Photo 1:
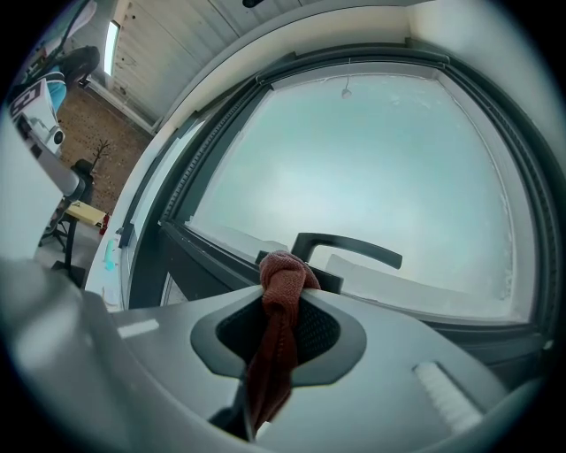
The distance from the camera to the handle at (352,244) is 135 mm.
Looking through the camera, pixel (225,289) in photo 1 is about 154 mm away.
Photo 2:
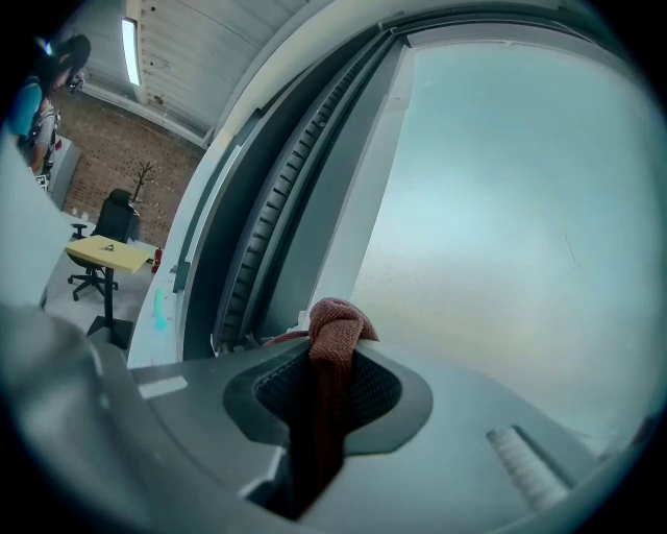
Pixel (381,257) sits 142 mm from the camera.
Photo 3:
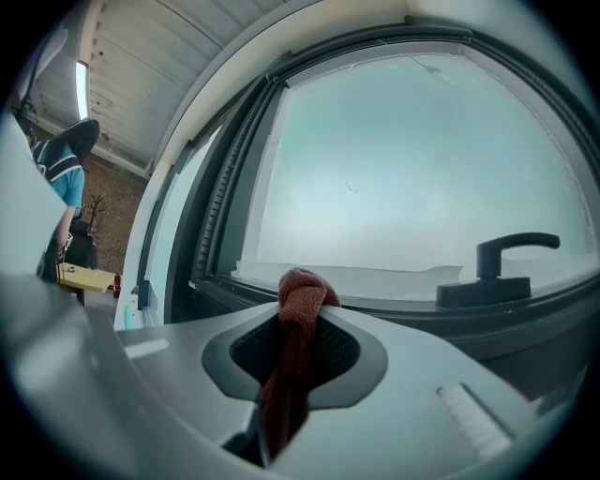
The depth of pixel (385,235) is 162 mm.
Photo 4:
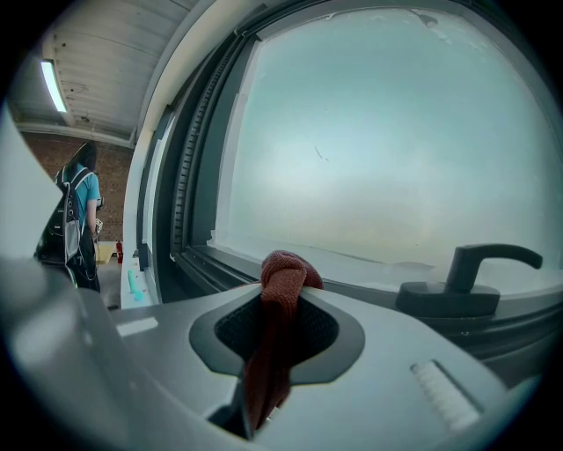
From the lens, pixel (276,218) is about 191 mm away.
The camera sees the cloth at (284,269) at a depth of 95 mm.
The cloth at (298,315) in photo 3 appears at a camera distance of 80 mm.
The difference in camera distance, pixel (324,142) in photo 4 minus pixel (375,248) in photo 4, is 34 mm.
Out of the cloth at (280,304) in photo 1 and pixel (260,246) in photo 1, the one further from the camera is pixel (260,246) in photo 1.
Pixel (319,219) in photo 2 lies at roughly 160 mm from the camera.
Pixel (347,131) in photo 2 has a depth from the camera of 154 mm.
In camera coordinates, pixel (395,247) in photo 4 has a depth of 110 mm.
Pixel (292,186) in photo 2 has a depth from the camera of 137 mm.
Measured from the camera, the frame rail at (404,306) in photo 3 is 112 mm away.
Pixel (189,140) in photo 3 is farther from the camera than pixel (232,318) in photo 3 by 1344 mm.
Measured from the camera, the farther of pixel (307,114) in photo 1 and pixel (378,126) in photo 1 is pixel (307,114) in photo 1.
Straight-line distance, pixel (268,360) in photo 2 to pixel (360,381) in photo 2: 51 mm.
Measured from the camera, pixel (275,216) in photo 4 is 192 mm away.
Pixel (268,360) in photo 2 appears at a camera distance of 64 mm.
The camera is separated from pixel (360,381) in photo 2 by 75 mm.
